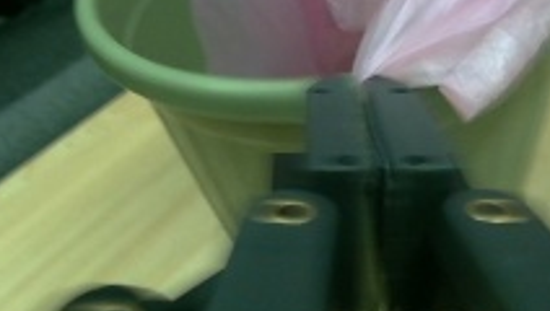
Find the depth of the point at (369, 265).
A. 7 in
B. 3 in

B. 3 in

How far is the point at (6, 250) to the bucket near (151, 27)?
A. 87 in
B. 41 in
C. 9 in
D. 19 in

C. 9 in

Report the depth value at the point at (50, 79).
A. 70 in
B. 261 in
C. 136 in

A. 70 in

